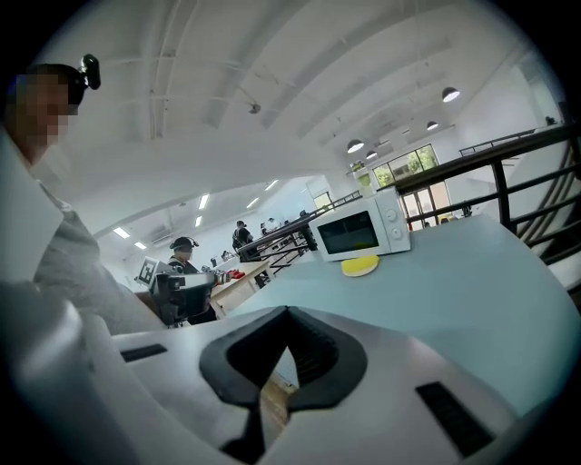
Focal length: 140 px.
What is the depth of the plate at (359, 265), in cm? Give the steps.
Physical size ≈ 15.3 cm
Opposite edges: (341, 270), (378, 263)
Size in pixels = √((378 − 341)² + (270 − 263)²) = 38 px
Depth = focal length × physical size ÷ size in pixels = 140 × 15.3 ÷ 38 = 56.4 cm
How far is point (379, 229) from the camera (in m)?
0.49
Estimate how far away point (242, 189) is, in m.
5.02
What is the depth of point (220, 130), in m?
2.32
